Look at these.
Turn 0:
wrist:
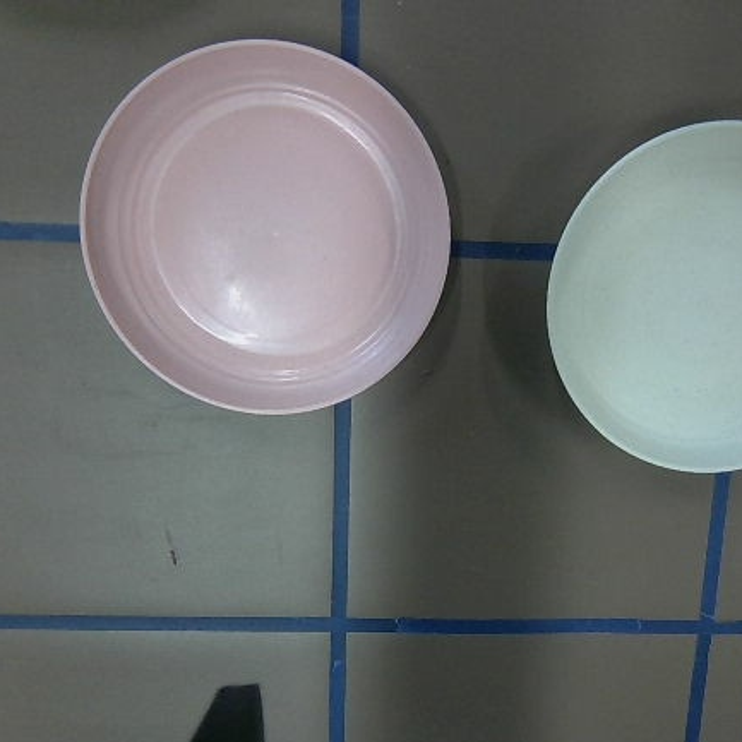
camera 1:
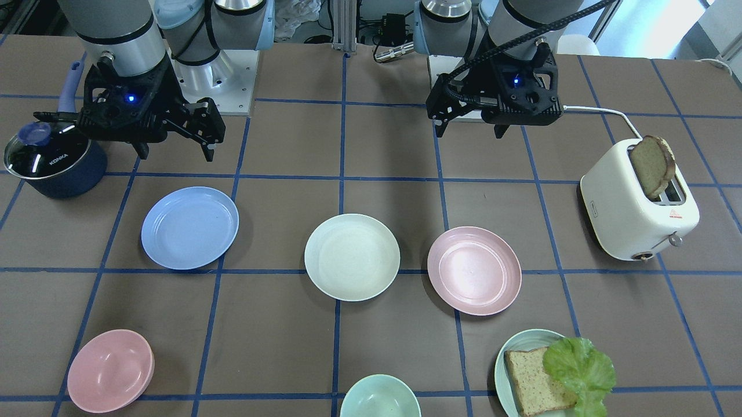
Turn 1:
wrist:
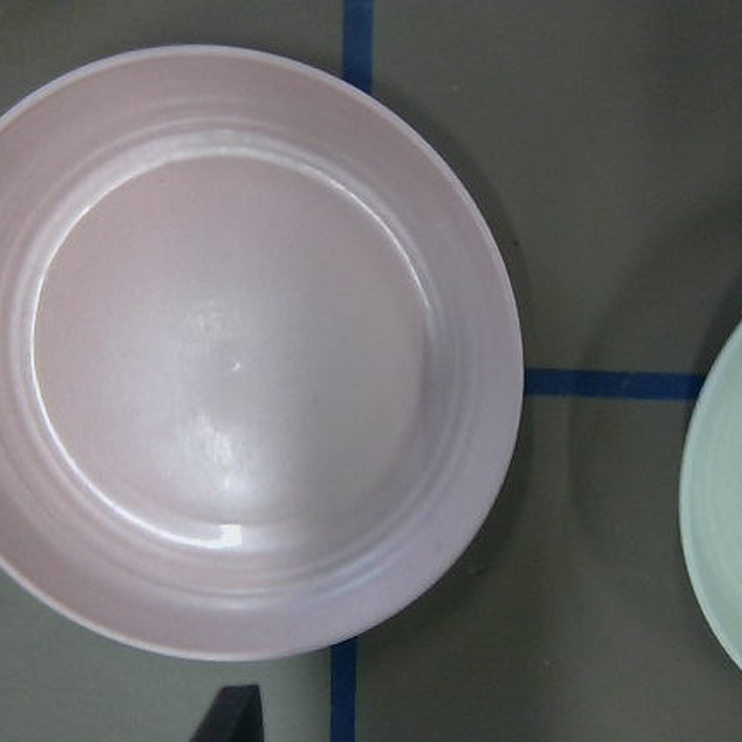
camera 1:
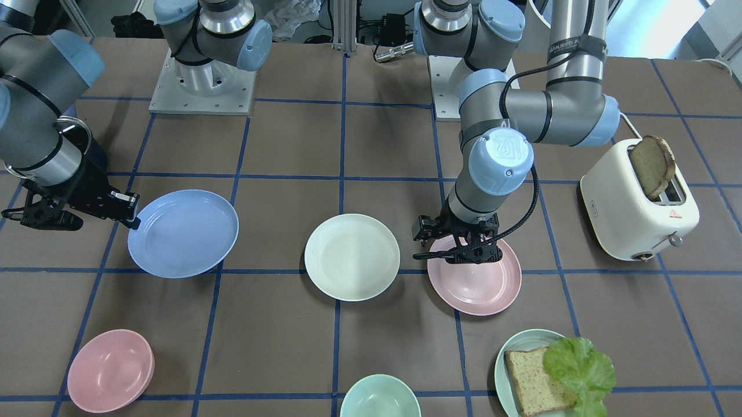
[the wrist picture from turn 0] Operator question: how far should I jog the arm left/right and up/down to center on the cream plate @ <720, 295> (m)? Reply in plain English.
About 0.158 m right and 0.095 m up.
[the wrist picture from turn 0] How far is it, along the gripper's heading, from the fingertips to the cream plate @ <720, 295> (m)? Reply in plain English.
0.330 m in the pointing direction.
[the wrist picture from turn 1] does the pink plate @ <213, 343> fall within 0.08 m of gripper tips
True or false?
False
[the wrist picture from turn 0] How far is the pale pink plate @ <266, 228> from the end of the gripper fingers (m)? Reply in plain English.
Approximately 0.359 m.
